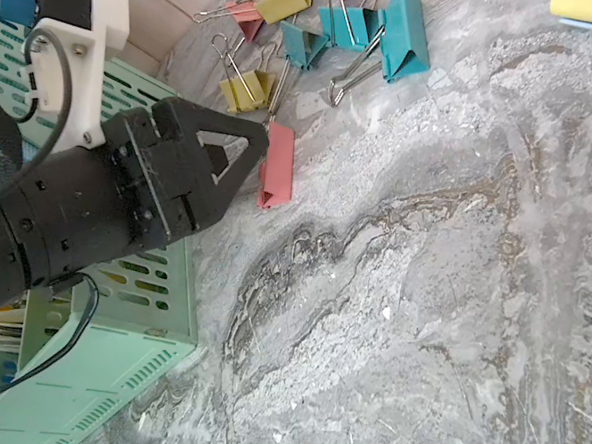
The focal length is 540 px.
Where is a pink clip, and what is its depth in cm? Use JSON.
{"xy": [276, 173], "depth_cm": 37.6}
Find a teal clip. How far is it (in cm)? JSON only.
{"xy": [403, 50], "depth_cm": 30.5}
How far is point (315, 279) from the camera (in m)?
0.321
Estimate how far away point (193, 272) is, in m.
0.418
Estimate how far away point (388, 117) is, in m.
0.320
